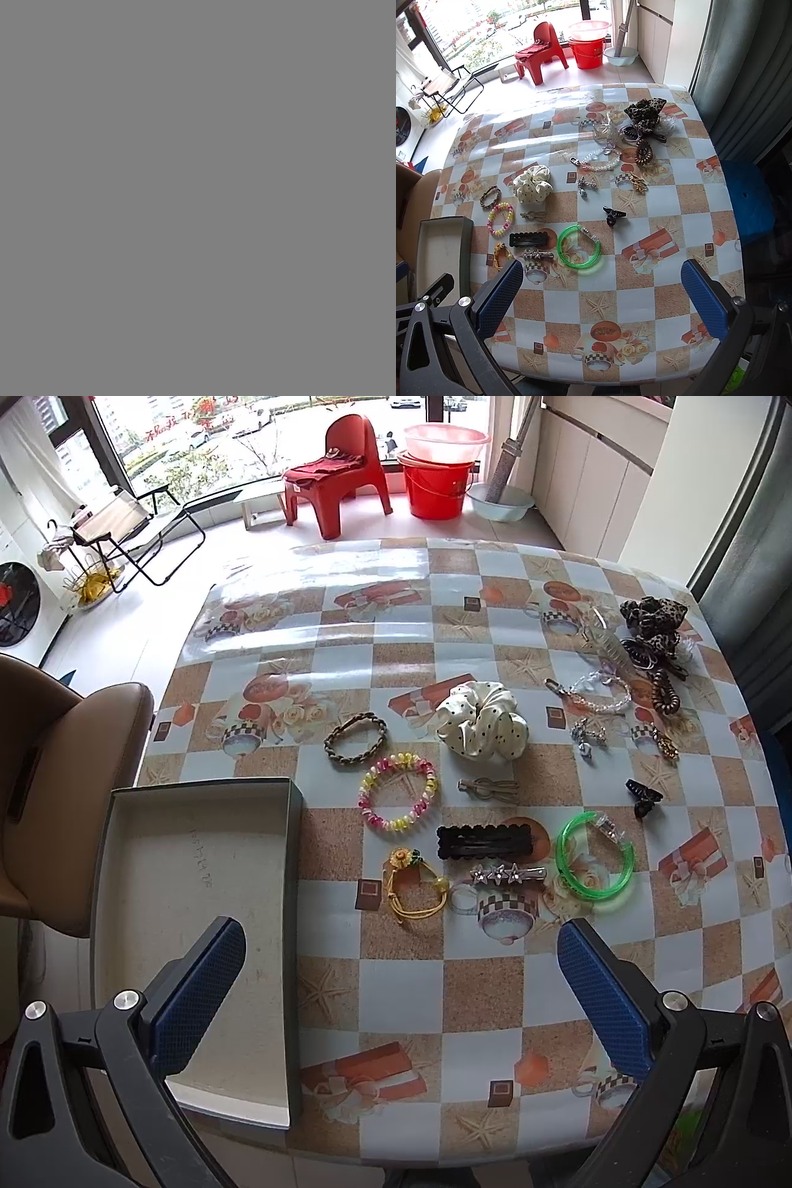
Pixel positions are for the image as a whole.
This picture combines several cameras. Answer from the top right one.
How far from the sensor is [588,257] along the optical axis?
32.6 cm

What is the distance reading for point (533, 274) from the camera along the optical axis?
1.054 ft

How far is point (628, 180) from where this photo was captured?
0.37 meters

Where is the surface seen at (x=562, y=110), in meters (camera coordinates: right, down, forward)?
(-0.086, -0.241, 0.469)

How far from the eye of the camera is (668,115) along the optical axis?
0.43 metres

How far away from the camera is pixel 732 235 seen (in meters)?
0.30

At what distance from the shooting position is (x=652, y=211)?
1.133 ft

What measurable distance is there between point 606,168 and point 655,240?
0.18 m

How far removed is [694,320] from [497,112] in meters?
0.76

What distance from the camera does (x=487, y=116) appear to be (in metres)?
0.51

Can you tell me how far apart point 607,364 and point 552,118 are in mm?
577

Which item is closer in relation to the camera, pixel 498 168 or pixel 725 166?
pixel 498 168

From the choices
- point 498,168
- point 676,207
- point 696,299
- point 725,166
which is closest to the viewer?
point 696,299

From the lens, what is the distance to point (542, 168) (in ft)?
1.27

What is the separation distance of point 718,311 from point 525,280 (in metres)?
0.34

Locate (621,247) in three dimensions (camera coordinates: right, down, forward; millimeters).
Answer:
(49, 88, 326)

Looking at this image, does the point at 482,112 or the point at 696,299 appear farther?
the point at 482,112
